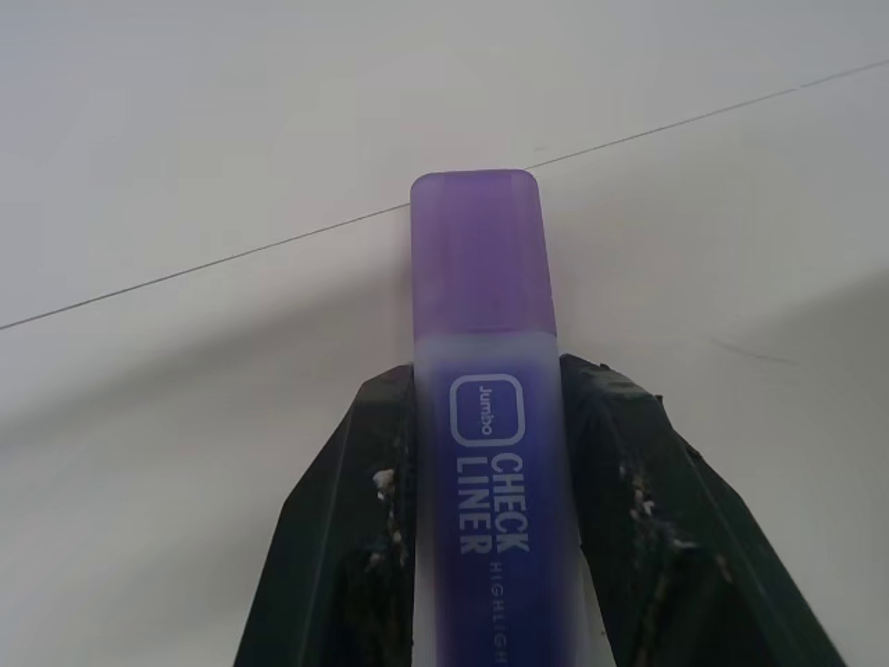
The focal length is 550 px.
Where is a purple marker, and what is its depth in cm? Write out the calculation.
Location: (495, 489)
Endpoints: (421, 428), (562, 414)
Apparent size = √((562 − 421)² + (428 − 414)²) = 142 px
Physical size ≈ 2.2 cm
Distance from the camera = focal length × physical size ÷ apparent size = 550 × 2.2 ÷ 142 = 8.5 cm
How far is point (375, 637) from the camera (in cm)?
6.2
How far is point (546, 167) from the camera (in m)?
0.130
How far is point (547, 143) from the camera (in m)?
0.132
